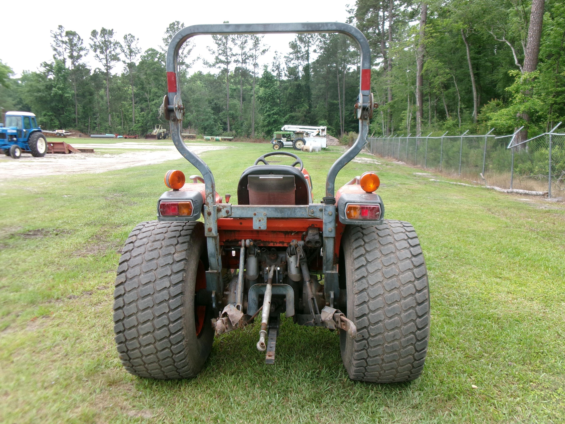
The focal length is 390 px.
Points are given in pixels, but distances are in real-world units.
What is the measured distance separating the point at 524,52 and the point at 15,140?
2524cm

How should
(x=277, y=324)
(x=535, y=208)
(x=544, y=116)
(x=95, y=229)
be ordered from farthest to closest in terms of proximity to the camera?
(x=544, y=116) → (x=535, y=208) → (x=95, y=229) → (x=277, y=324)

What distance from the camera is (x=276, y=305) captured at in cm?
281

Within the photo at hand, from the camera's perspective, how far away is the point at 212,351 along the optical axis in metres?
3.05

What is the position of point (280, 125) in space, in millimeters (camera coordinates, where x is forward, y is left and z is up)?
(58656, 320, 13018)

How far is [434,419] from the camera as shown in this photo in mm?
2320

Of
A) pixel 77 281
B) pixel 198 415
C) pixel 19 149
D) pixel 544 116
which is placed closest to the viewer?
pixel 198 415

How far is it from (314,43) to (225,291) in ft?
54.0

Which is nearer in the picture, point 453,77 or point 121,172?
point 121,172

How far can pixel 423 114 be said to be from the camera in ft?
119

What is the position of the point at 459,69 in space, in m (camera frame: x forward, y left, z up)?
(28.08, -12.72, 10.23)

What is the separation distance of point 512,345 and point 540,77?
14338 mm

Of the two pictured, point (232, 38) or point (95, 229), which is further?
point (232, 38)

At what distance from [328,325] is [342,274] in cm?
80

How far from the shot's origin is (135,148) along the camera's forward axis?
32.8 m

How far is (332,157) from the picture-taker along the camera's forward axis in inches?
1091

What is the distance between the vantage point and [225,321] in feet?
7.72

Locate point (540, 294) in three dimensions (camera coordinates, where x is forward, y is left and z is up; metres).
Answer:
(4.21, -2.77, -0.88)

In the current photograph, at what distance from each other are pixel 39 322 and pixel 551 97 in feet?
54.6

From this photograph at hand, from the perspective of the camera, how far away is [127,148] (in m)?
31.6

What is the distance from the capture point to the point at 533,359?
2990 millimetres

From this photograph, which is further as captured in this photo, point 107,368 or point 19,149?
point 19,149

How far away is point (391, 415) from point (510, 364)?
1196mm
